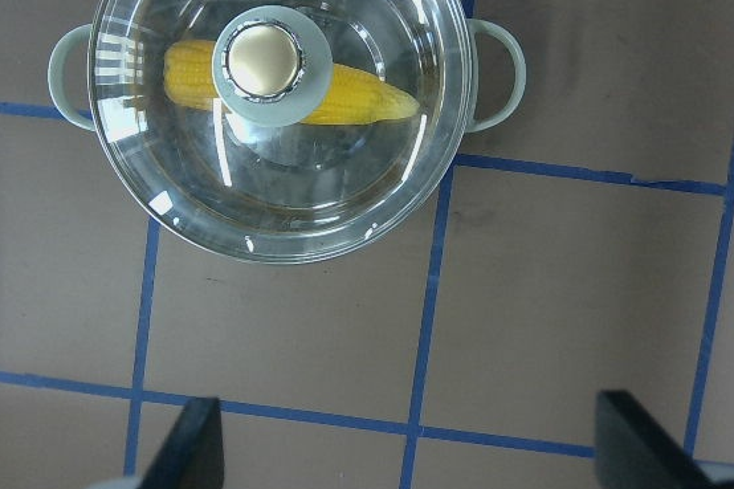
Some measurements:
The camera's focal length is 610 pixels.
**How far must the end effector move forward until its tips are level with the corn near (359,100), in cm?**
27.7

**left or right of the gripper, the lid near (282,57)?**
left

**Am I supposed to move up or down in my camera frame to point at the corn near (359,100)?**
up

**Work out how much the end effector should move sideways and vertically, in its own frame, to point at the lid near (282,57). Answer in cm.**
5.2 left and 10.8 up

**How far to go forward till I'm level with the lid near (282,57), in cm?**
17.3

